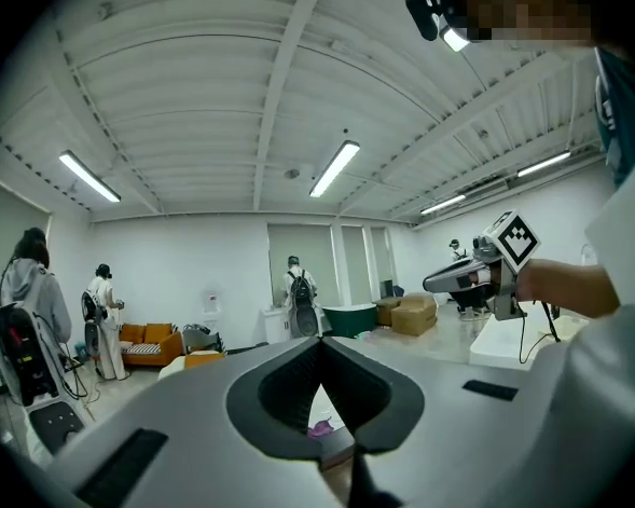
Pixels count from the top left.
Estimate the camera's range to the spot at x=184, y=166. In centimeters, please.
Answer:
About 177.4 cm.
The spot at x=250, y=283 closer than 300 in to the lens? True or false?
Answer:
True.
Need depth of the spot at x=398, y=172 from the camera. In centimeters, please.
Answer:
About 226.3 cm.
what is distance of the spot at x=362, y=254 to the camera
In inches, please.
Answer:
About 174.4 in.
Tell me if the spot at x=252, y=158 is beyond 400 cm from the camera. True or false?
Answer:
False.
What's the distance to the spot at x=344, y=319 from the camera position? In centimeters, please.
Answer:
About 299.1 cm.
